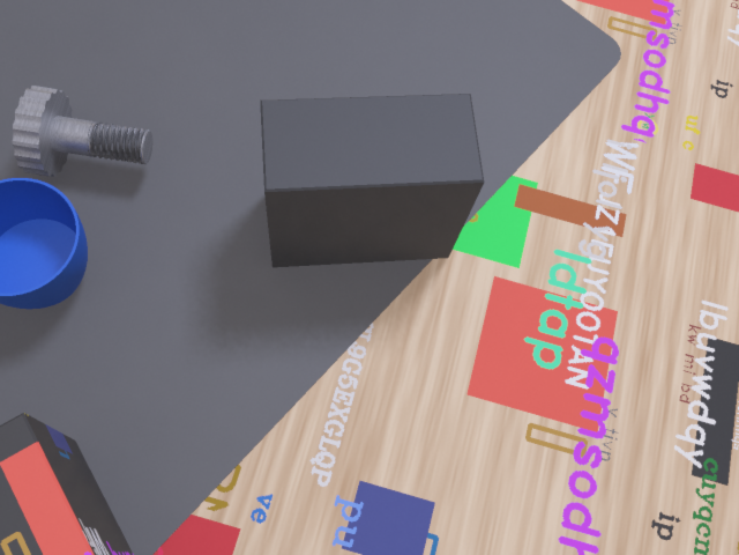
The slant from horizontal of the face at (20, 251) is 0 degrees.
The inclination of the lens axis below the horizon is 69 degrees.
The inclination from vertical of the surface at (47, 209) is 13 degrees.
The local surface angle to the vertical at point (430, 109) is 90 degrees.
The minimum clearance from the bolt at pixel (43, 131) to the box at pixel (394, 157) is 5.4 cm.
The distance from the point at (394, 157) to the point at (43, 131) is 15.4 cm.
